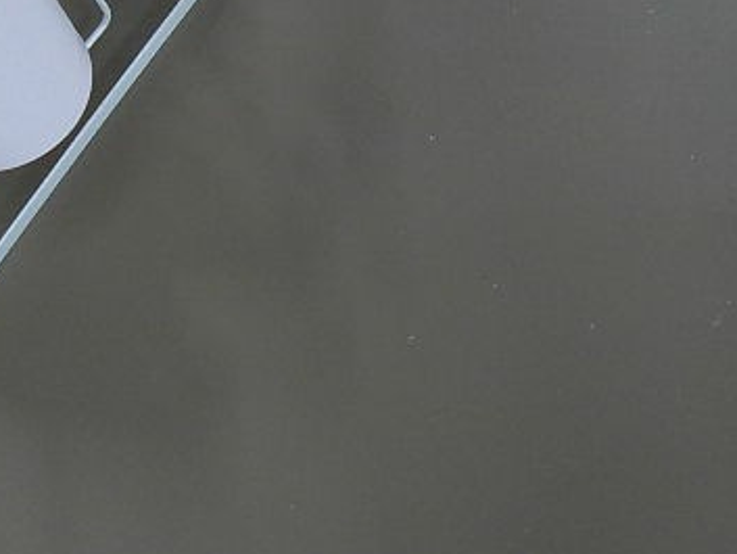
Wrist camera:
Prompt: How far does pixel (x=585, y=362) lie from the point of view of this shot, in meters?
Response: ~0.451 meters

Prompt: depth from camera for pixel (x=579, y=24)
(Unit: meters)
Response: ~0.471 meters

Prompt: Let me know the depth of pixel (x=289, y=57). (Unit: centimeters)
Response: ~45.9 centimeters

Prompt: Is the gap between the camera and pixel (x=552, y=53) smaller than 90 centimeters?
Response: yes

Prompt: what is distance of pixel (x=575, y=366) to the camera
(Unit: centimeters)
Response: ~45.1 centimeters

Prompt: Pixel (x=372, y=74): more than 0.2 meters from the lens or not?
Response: yes

